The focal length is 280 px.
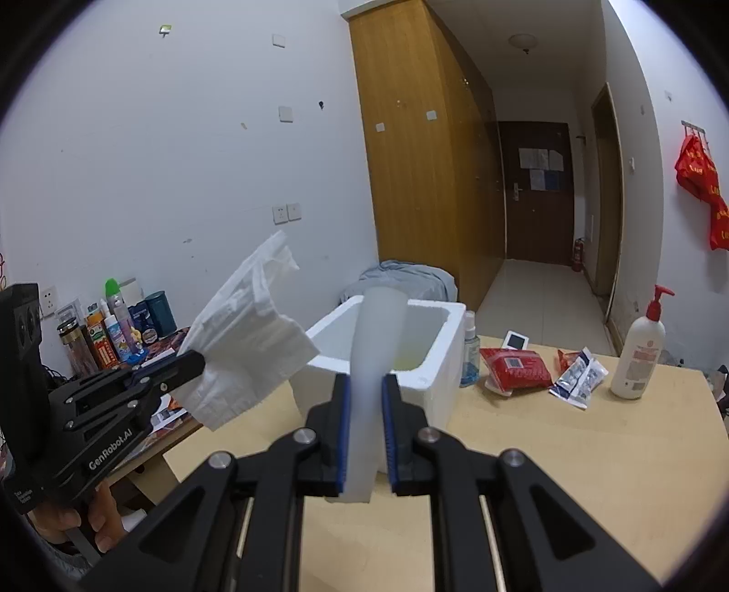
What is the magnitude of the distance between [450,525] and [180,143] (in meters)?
1.225

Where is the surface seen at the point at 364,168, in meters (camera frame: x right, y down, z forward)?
(-0.006, -0.944, 1.695)

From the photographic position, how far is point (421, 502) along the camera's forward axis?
0.261 meters

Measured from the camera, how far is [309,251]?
142.6cm

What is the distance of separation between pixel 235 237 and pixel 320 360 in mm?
996

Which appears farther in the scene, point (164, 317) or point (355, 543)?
point (164, 317)

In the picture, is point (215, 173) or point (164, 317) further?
point (215, 173)

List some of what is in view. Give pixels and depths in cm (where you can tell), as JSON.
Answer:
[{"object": "small spray bottle", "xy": [469, 359], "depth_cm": 42.3}, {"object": "red packet", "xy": [515, 368], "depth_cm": 37.6}, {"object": "bench", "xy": [569, 455], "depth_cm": 26.0}, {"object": "translucent white foam strip", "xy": [375, 345], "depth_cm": 12.9}, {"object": "pump bottle", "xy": [638, 350]}]

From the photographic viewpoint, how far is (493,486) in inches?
2.44

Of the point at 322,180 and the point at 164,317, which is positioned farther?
the point at 322,180

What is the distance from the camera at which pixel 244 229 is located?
1.089 m

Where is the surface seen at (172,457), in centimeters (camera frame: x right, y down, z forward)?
(-31.6, 24.2, 33.0)

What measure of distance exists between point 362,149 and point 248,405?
73.03 inches

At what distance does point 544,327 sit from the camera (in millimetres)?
1913

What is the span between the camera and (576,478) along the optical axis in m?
0.225

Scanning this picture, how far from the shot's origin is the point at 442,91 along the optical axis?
1230mm

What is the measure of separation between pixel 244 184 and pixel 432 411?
117.8 cm

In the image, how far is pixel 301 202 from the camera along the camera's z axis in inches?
52.16
